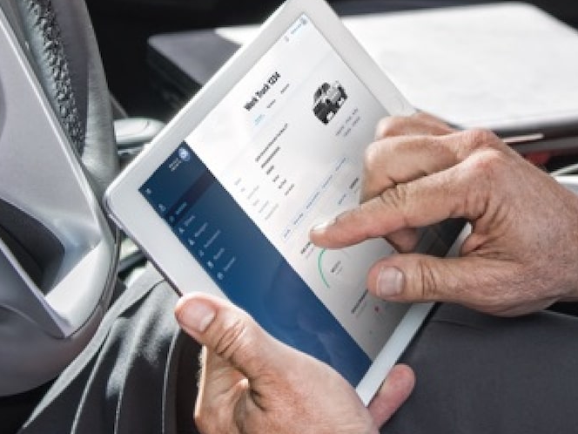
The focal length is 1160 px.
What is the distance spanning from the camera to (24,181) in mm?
736

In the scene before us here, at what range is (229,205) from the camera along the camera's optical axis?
73 cm

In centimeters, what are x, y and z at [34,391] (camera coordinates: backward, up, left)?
(-80, -12, 18)

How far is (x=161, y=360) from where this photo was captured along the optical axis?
76 centimetres

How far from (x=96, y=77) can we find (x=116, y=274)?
17cm

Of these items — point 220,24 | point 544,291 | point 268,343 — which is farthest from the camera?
point 220,24

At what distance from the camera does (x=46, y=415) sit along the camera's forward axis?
76 centimetres

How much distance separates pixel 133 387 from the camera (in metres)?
0.75

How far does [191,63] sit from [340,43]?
413mm

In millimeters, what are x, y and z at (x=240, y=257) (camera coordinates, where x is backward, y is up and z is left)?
(-722, -25, 30)

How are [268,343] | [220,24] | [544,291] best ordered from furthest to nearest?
[220,24] → [544,291] → [268,343]

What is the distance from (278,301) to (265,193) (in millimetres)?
70

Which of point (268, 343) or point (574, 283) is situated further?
point (574, 283)

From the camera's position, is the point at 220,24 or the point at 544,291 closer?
the point at 544,291

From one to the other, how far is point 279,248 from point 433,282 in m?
0.11

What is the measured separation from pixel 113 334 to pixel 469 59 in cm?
60

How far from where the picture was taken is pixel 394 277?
0.77 meters

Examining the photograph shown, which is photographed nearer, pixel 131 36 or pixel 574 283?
pixel 574 283

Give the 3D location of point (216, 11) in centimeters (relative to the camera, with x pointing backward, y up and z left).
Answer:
(-172, 31, 11)

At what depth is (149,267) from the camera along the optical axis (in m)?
0.87

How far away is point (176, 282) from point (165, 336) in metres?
0.09

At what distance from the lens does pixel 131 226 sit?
0.69 metres

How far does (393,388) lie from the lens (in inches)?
30.1
